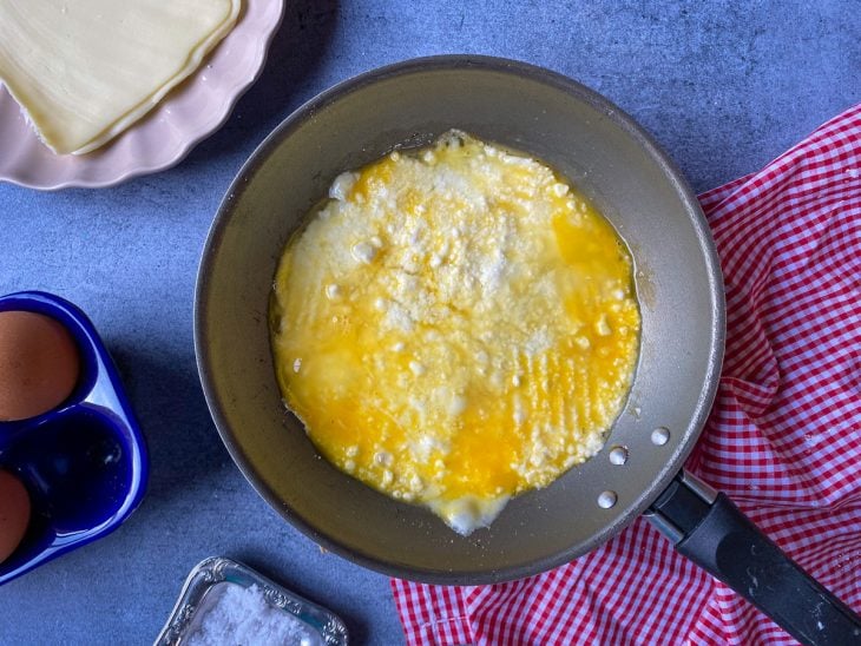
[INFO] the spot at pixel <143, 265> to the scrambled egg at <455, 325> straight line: 5.4 in
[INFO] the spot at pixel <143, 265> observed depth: 20.1 in
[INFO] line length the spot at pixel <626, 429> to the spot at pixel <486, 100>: 5.6 in
